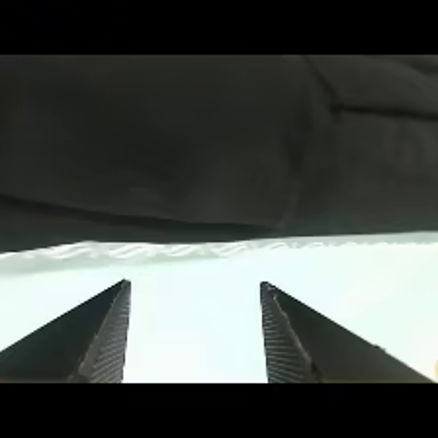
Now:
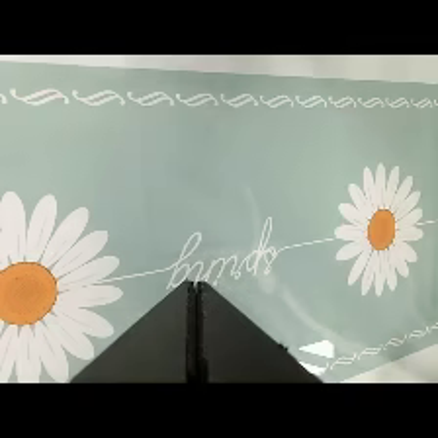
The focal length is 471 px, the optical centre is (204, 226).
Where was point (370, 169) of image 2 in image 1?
out of view
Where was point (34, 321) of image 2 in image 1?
out of view
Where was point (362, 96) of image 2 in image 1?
out of view
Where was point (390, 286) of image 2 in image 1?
out of view
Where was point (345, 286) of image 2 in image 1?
out of view
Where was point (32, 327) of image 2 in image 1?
out of view
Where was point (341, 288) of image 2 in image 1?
out of view
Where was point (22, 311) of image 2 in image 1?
out of view
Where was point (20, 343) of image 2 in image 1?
out of view
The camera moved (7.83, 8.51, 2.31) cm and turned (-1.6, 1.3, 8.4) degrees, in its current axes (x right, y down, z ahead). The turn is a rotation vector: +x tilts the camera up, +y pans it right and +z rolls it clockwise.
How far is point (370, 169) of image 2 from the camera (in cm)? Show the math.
In image 1: out of view, so can't triangulate
Estimated depth ≈ 41.8 cm
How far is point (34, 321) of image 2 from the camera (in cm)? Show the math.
In image 1: out of view, so can't triangulate
Estimated depth ≈ 28.0 cm
